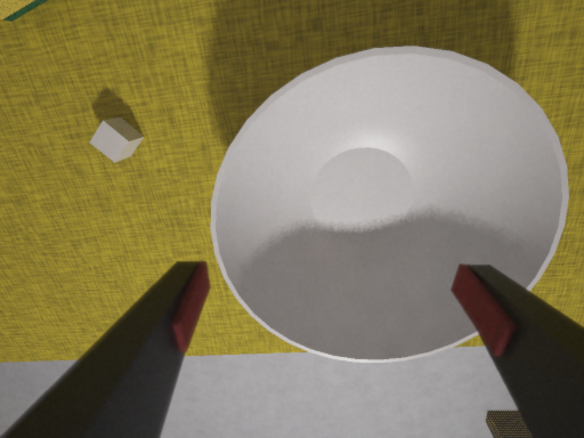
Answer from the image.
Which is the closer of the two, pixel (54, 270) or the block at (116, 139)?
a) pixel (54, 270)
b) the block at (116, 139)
b)
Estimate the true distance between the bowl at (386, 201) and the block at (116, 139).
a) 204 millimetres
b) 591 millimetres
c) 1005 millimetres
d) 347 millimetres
a)
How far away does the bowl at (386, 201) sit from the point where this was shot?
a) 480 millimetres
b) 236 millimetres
b)
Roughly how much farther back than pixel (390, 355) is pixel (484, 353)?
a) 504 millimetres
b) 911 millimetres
b)
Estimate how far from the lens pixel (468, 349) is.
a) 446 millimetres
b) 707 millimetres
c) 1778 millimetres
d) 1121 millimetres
d)
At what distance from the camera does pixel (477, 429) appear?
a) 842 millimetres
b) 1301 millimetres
b)
